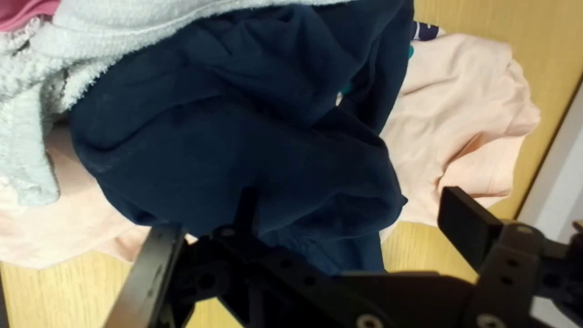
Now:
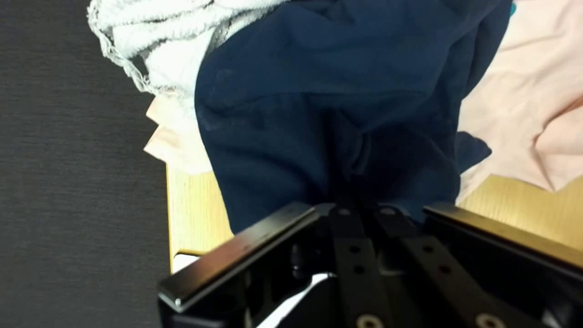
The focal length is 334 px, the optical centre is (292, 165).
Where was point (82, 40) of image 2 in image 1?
out of view
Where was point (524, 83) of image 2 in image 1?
[425, 128]
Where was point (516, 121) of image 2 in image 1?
[419, 166]
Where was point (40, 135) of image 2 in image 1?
out of view
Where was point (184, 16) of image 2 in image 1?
out of view
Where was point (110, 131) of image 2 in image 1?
out of view
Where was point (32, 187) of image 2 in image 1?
out of view
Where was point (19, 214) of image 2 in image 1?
out of view
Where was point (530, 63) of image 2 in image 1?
[429, 107]
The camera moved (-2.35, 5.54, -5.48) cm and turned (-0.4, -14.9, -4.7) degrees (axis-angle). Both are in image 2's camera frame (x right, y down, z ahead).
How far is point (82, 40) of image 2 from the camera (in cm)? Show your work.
In image 1: out of view, so can't triangulate
Depth by eye ≈ 110.4 cm
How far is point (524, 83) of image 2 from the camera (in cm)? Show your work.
In image 1: (425, 128)
Lens distortion: small
Corrected for the turn = (425, 128) rotated by (0.4, 14.9, 4.7) degrees = (544, 136)
Parallax in y = 136 - 83 = 53 px
Pixels from centre = 136 - 165 = -29 px
Depth = (focal length × move down - pixels from centre × move ahead) / parallax = (334 × 5.54 - (-29) × (-5.48)) / 53 = (1850.36 - 158.92) / 53 = 1691.44 / 53 = 31.9 cm
